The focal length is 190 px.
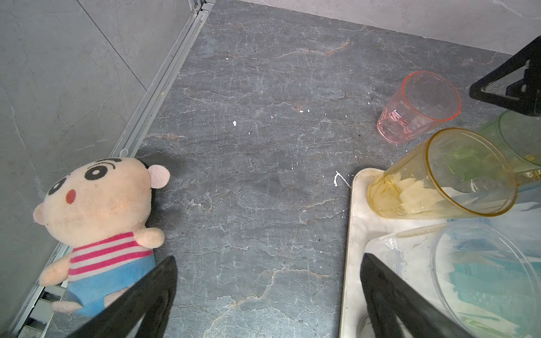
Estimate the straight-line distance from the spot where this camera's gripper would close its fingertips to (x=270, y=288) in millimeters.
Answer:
202

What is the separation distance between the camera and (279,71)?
1.296 ft

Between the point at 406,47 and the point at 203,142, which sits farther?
the point at 406,47

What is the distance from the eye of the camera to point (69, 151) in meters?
0.306

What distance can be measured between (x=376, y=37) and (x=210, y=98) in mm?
398

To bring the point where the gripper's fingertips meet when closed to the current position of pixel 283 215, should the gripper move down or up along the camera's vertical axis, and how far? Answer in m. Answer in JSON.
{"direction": "down", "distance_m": 0.027}

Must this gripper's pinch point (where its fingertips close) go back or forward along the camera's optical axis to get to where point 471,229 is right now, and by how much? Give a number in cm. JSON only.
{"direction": "forward", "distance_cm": 6.5}

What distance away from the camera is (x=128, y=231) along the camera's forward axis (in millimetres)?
231

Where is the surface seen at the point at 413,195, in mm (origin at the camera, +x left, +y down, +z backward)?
(-155, 34, -204)

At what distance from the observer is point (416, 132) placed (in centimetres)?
29.5

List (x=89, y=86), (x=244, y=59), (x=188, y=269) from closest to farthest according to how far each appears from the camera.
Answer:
(x=188, y=269) → (x=89, y=86) → (x=244, y=59)

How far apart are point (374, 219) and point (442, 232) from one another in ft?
0.464

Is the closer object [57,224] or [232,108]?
[57,224]

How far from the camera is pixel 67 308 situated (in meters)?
0.192

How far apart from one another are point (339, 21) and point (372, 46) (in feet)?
0.322

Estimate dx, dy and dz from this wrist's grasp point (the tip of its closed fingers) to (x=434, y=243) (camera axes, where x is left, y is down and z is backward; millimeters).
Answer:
(-135, 12, -60)

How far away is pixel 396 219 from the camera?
0.273 metres

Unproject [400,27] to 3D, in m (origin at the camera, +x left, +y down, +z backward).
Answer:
(-0.318, -0.306, -0.458)

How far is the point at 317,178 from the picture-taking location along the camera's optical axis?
31.8cm

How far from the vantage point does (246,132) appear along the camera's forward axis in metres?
0.344

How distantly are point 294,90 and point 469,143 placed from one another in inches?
10.57

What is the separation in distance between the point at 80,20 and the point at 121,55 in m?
0.073

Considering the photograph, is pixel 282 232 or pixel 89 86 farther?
pixel 89 86

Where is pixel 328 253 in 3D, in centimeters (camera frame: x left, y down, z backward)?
(-8.7, 12.6, -27.9)

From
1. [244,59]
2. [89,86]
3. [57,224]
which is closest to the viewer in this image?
[57,224]

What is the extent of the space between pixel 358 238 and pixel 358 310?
85mm

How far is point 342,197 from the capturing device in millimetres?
308
